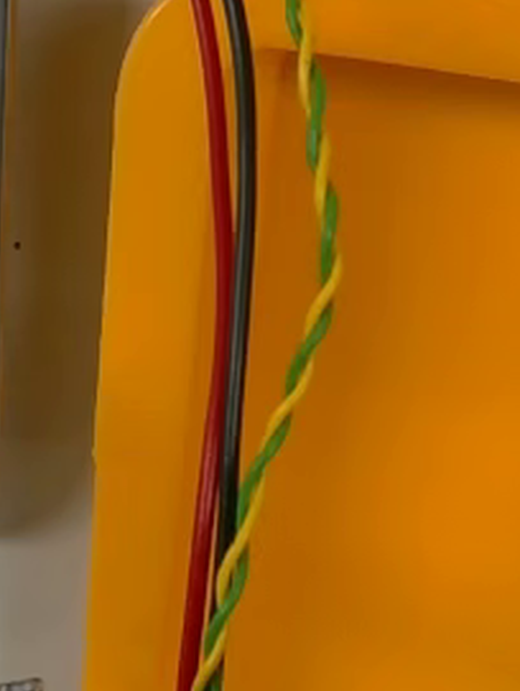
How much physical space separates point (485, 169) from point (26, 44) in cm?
10.7

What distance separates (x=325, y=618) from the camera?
0.27 metres

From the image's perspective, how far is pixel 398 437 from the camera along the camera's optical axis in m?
0.25

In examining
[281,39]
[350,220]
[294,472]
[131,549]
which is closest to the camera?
[281,39]

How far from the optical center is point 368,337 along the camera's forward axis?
240 mm

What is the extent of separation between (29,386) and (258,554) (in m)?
0.07

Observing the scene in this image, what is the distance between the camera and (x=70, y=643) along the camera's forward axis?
0.29 metres

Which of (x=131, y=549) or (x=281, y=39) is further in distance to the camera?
(x=131, y=549)

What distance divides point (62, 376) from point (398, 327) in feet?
0.28

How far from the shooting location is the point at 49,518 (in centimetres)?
27.7

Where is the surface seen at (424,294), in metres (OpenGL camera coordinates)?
(0.038, 0.012, -0.234)

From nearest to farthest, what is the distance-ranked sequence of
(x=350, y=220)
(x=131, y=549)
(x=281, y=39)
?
1. (x=281, y=39)
2. (x=131, y=549)
3. (x=350, y=220)

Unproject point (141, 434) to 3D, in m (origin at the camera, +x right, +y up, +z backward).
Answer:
(-0.022, -0.016, -0.184)

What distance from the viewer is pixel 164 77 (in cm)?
15.6

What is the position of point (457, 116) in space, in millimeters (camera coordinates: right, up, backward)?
(42, 49, -218)

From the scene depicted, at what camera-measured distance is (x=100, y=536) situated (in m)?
0.20

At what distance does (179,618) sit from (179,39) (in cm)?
10.9

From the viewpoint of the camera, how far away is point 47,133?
0.765ft

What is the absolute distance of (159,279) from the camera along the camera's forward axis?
0.17 meters

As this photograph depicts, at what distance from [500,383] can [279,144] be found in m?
0.08

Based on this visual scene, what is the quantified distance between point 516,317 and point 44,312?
114 mm

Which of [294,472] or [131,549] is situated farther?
[294,472]
